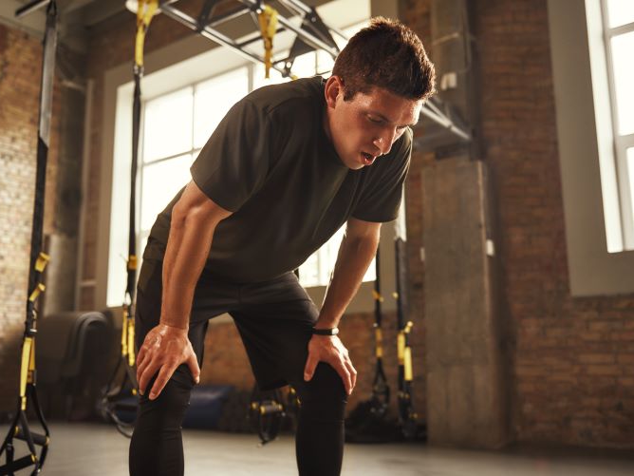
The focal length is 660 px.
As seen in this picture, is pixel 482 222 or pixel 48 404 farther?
pixel 48 404

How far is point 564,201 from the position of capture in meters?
5.04

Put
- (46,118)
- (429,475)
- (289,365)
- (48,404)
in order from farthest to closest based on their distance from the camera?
(48,404), (429,475), (46,118), (289,365)

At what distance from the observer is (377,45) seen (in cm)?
151

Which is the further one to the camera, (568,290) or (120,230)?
(120,230)

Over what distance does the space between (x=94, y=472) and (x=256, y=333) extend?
7.73 feet

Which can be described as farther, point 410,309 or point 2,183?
point 2,183

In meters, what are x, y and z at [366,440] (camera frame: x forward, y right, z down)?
(5.05, 0.38, 1.56)

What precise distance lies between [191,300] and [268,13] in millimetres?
2561

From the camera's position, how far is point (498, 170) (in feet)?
17.7

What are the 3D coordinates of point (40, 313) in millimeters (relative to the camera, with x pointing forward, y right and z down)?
(8122, -3443, 933)

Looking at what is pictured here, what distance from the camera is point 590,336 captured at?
15.9ft

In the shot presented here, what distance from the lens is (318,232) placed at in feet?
6.01

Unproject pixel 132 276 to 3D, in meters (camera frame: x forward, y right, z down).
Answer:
(3.05, -0.86, 0.18)

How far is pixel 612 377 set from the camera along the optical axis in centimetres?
471

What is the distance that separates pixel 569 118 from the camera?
5.11 m

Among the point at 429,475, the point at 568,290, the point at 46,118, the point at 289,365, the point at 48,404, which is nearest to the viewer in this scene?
the point at 289,365

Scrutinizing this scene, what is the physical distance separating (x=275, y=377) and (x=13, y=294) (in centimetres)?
695

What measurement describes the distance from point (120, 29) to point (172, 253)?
315 inches

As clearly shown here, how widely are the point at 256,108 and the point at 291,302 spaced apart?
2.04ft

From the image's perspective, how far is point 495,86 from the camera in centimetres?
550

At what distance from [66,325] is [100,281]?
0.86m

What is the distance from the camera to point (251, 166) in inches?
59.8
